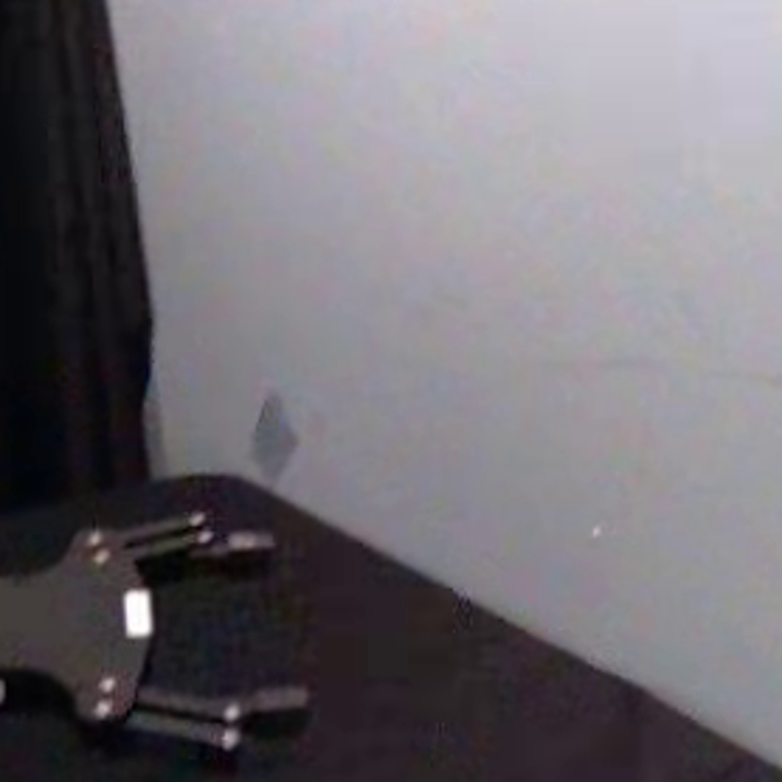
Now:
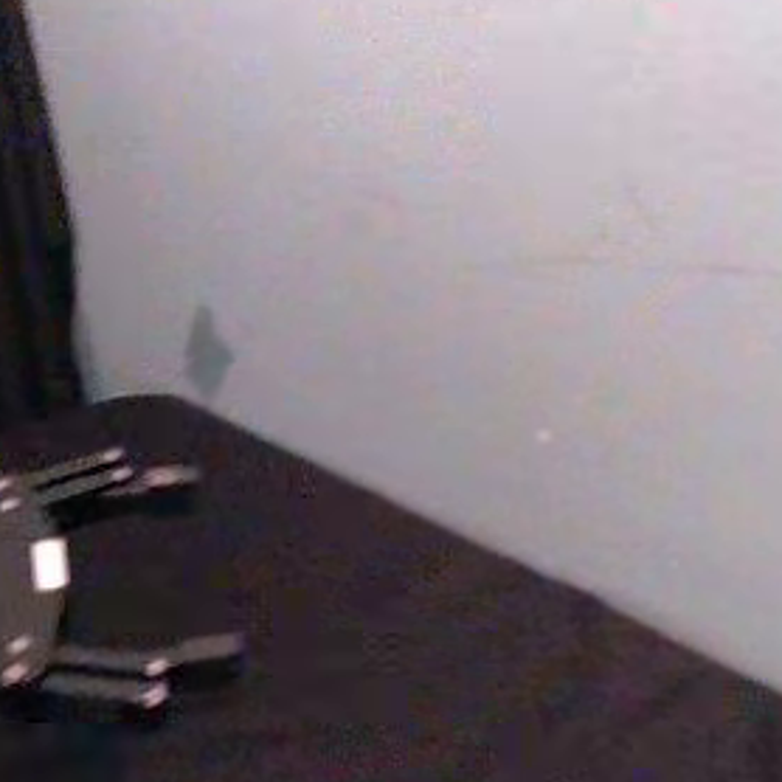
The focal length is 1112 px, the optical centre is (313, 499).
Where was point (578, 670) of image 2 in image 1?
[622, 753]
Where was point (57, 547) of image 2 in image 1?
[145, 598]
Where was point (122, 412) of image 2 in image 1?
[190, 488]
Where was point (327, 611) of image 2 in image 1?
[382, 684]
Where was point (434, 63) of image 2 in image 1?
[509, 178]
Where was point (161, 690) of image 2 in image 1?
[236, 735]
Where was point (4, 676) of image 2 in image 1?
[94, 710]
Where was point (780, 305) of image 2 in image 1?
out of view
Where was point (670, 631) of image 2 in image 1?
[713, 722]
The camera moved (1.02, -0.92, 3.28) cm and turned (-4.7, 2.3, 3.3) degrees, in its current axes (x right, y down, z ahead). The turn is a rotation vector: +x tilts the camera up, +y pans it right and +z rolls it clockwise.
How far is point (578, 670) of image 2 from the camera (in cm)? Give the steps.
In image 1: (622, 753)
Lens distortion: small
Corrected for the turn = (622, 753) rotated by (4.7, -2.3, -3.3) degrees = (581, 640)
Disparity in y = 640 - 670 = -30 px
Pixels from centre = 640 - 499 = 141 px
Depth = (focal length * move down - pixels from centre * move ahead) / disparity = (1112 * (-0.92) - 141 * 3.28) / (-30) = (-1023.04 - 462.48) / (-30) = -1485.52 / (-30) = 49.5 cm
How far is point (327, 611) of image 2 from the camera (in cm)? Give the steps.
In image 1: (382, 684)
Lens distortion: small
Corrected for the turn = (382, 684) rotated by (4.7, -2.3, -3.3) degrees = (345, 588)
Disparity in y = 588 - 611 = -23 px
Pixels from centre = 588 - 499 = 89 px
Depth = (focal length * move down - pixels from centre * move ahead) / disparity = (1112 * (-0.92) - 89 * 3.28) / (-23) = (-1023.04 - 291.92) / (-23) = -1314.96 / (-23) = 57.2 cm
